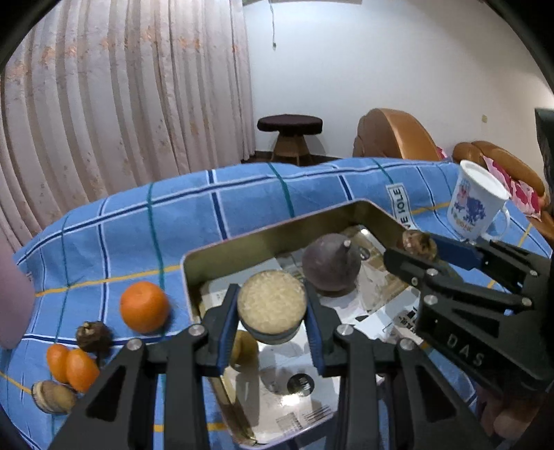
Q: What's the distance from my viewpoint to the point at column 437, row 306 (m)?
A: 0.063 m
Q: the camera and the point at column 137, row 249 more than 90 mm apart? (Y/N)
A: Y
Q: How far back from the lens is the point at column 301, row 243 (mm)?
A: 218 mm
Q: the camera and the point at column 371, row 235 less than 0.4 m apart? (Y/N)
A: Y
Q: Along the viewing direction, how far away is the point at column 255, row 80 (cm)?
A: 185.9 cm
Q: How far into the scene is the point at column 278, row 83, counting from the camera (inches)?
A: 72.9 in
